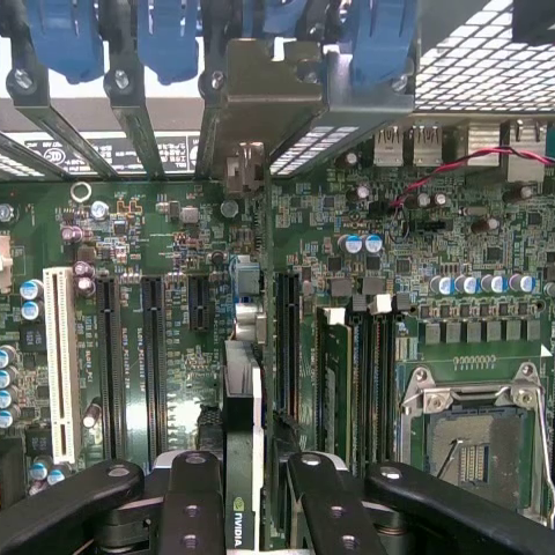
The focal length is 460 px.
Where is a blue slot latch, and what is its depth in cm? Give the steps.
Pixel: (167, 35)
Edge pixels: (138, 42), (197, 42)
Size in the image = 197 - 138 = 59 px
True size: about 1.1 cm
Distance from the camera = focal length * true size / size in the image = 460 * 1.1 / 59 = 8.6 cm
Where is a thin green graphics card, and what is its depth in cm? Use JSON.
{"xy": [245, 429], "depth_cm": 12.6}
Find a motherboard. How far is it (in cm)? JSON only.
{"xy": [408, 231], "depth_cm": 21.5}
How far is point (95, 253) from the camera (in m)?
0.205
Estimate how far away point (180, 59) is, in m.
0.088
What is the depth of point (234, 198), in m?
0.206
